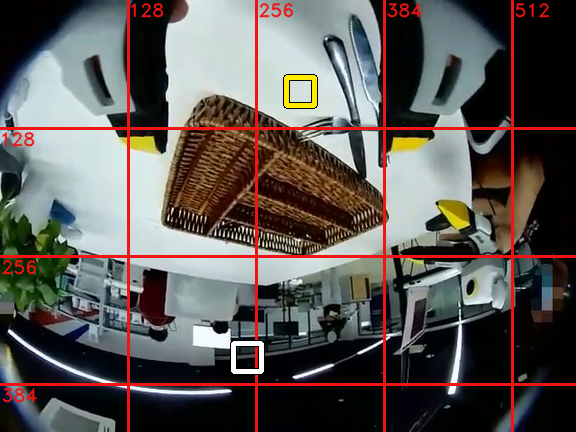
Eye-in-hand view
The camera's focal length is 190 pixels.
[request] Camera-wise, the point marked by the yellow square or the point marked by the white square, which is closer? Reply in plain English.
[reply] In the comparison between the point marked by the yellow square and the point marked by the white square, the closer to the camera is the point marked by the yellow square.
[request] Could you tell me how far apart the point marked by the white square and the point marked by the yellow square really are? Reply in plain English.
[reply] distance from the point marked by the white square to the point marked by the yellow square is roughly 5.917 m
